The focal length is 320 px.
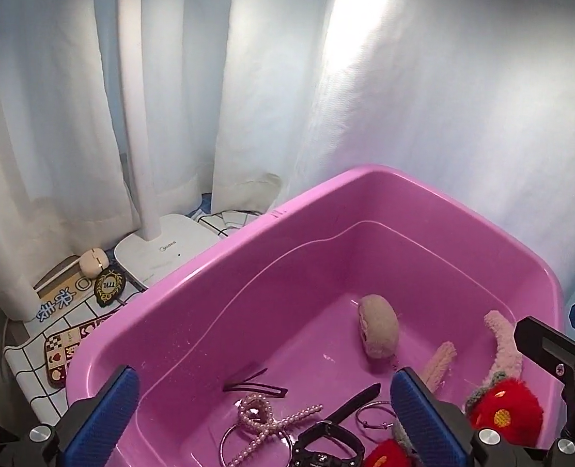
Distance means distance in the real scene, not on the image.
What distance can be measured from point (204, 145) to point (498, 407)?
1.647 ft

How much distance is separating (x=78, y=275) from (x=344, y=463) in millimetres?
431

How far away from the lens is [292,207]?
0.247 meters

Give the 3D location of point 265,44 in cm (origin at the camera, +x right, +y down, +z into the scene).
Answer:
(-2.2, -23.9, 34.7)

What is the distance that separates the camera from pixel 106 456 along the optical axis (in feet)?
0.218

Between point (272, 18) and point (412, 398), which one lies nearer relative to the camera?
point (412, 398)

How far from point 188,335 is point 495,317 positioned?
27.6 cm

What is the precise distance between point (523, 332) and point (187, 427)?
274 millimetres

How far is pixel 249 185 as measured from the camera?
0.498 metres

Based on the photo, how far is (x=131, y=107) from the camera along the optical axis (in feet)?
1.029

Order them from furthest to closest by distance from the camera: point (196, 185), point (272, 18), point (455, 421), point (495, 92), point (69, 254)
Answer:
point (196, 185) → point (69, 254) → point (272, 18) → point (495, 92) → point (455, 421)

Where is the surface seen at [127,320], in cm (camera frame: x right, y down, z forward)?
(-8.7, 4.5, 15.1)

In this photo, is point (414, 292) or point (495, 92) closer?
point (495, 92)

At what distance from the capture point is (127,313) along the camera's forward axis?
6.10 inches

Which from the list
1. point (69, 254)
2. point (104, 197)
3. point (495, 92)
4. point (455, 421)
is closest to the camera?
point (455, 421)

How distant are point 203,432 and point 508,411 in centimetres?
26.8

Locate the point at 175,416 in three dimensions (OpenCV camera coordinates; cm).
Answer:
(-9.1, 14.8, 21.6)

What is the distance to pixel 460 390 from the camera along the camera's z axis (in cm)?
29.3

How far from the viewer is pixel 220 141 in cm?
43.0

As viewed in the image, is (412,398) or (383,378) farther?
(383,378)

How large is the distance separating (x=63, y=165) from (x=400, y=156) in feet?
1.345

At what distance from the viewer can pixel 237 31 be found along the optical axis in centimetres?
32.2

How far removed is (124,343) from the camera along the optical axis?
148 mm
